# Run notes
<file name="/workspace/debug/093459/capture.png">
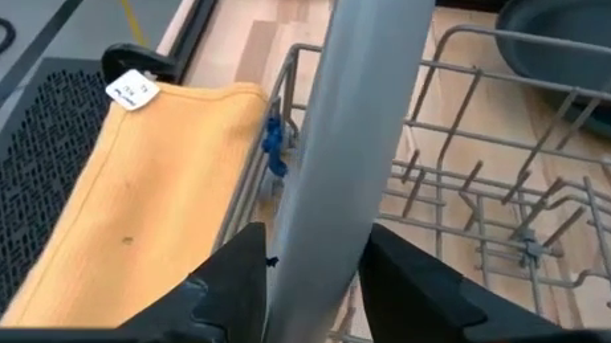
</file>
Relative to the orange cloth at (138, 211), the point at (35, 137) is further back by 29.8 cm.
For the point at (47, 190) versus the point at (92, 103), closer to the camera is the point at (47, 190).
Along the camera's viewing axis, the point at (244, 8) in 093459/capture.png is 52.4 cm out.
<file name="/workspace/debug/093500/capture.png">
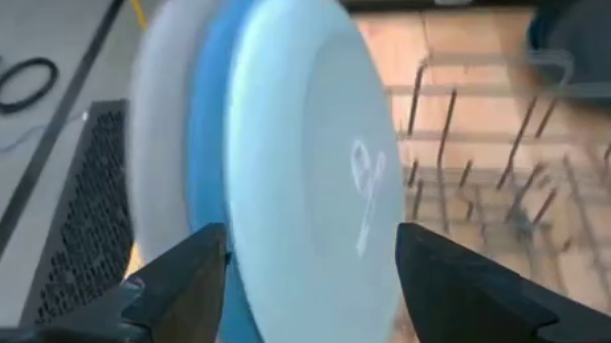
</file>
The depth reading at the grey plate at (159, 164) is 16.5 cm.
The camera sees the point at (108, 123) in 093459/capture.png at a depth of 36.9 cm.
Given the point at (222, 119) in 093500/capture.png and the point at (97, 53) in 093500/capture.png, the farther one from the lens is the point at (97, 53) in 093500/capture.png.
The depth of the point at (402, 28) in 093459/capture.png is 7.3 cm.
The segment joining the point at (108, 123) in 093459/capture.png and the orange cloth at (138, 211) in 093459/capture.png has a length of 9.5 cm.
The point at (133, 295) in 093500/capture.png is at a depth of 6.6 cm.
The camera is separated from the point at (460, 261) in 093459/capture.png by 34.3 cm.
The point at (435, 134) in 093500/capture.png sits 49.1 cm from the camera.
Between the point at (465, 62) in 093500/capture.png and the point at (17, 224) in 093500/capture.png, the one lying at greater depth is the point at (17, 224) in 093500/capture.png.
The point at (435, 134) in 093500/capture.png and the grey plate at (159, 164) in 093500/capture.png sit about 38.6 cm from each other.
